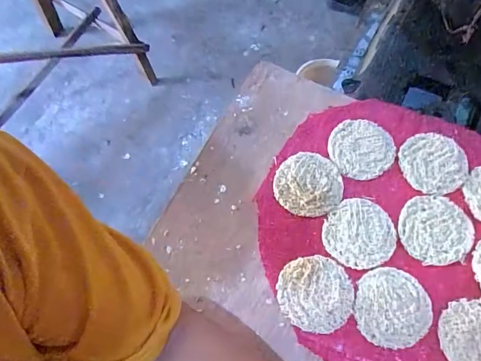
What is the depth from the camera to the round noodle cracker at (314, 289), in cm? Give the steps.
Edge pixels: (315, 255), (315, 333)
Actual size across the view: about 8.5 cm
Size in the image = 333 - 255 = 78 px
Focal length: about 400 px
Depth = focal length * actual size / size in the image = 400 * 8.5 / 78 = 43.6 cm
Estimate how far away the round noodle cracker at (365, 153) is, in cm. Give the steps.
Edge pixels: (327, 149), (395, 149)
Actual size across the view: about 8.5 cm
Size in the image = 395 - 327 = 68 px
Depth = focal length * actual size / size in the image = 400 * 8.5 / 68 = 50.0 cm
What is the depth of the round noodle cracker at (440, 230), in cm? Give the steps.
Edge pixels: (397, 230), (475, 230)
Actual size across the view: about 8.8 cm
Size in the image = 475 - 397 = 78 px
Depth = focal length * actual size / size in the image = 400 * 8.8 / 78 = 45.1 cm
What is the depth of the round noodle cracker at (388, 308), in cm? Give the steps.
Edge pixels: (393, 267), (393, 349)
Actual size across the view: about 8.7 cm
Size in the image = 349 - 267 = 82 px
Depth = focal length * actual size / size in the image = 400 * 8.7 / 82 = 42.4 cm
